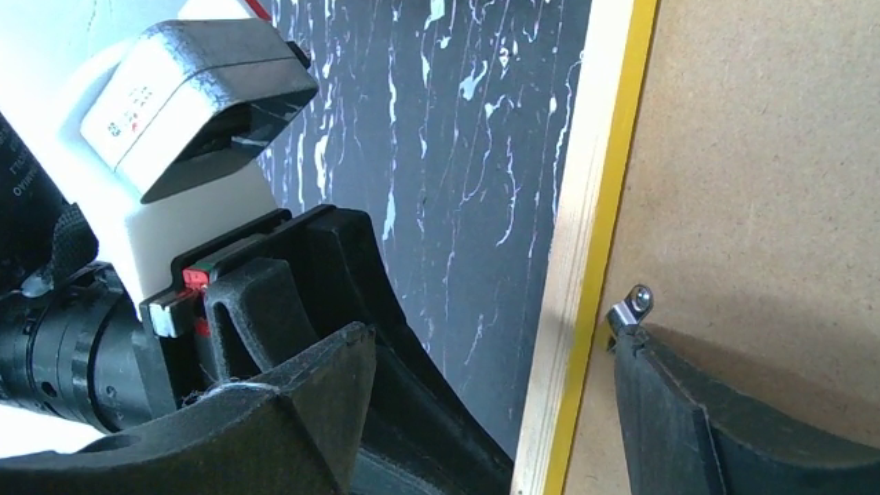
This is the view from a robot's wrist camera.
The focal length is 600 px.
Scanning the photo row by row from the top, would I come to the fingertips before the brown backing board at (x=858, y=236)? no
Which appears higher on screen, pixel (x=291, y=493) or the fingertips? the fingertips
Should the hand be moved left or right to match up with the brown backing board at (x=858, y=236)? right
